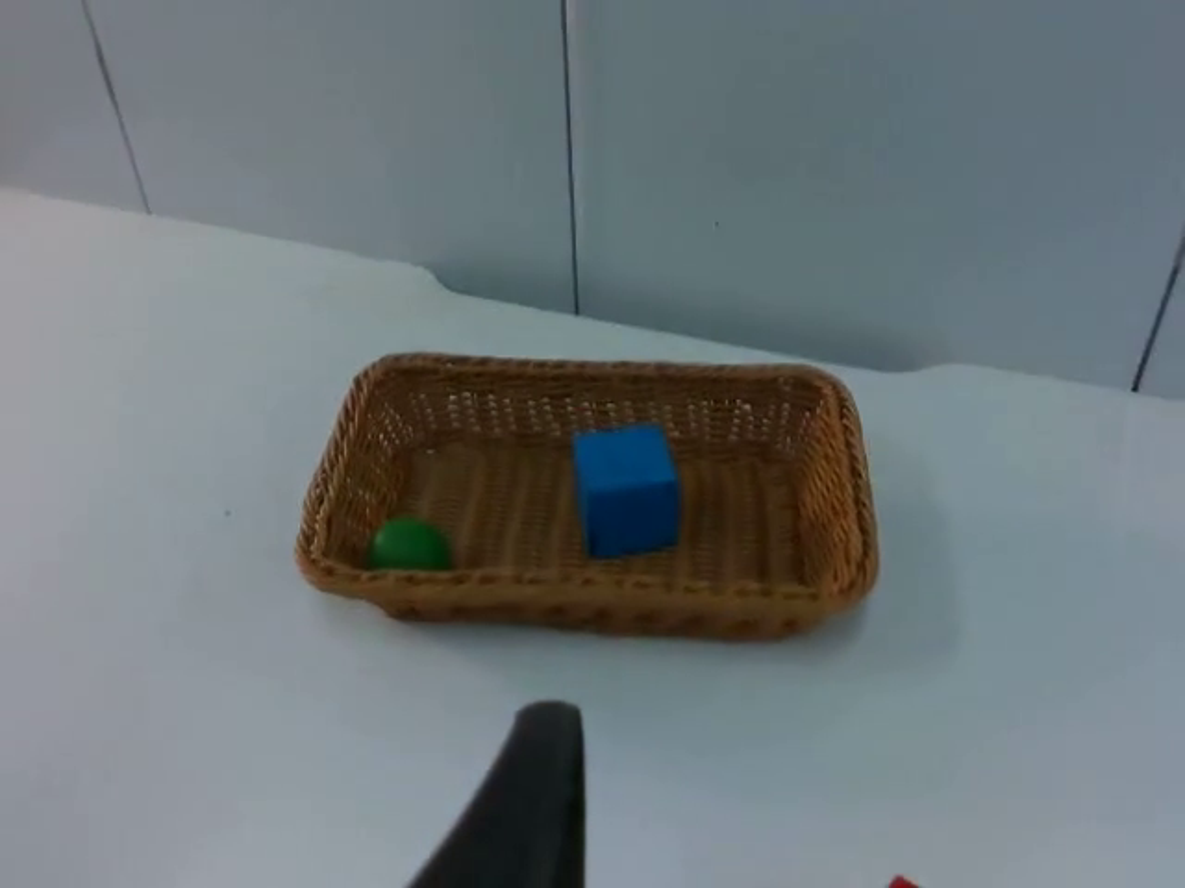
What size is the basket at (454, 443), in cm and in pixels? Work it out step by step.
Actual size: about 29.6 cm
Edges: (309, 489), (870, 505)
Size in pixels = sqrt((870 - 309)^2 + (505 - 489)^2) = 561 px
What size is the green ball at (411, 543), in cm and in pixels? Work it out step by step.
Actual size: about 4.0 cm
Edges: (371, 543), (449, 543)
Size in pixels = 449 - 371 = 78 px
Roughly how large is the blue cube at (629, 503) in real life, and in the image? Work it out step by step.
Actual size: about 6.9 cm
Edges: (619, 429), (636, 552)
Size in pixels = sqrt((636 - 619)^2 + (552 - 429)^2) = 124 px
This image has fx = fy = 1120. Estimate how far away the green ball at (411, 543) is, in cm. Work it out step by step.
Depth = focal length * actual size / size in pixels = 1120 * 4.0 / 78 = 57.4 cm
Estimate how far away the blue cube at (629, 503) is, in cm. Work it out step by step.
Depth = focal length * actual size / size in pixels = 1120 * 6.9 / 124 = 62.3 cm
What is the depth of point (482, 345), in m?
0.815
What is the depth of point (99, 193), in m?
0.986
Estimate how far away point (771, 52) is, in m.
0.684
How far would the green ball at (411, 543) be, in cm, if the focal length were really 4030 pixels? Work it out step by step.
Depth = focal length * actual size / size in pixels = 4030 * 4.0 / 78 = 206.7 cm
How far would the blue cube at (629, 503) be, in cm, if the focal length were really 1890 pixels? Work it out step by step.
Depth = focal length * actual size / size in pixels = 1890 * 6.9 / 124 = 105.2 cm
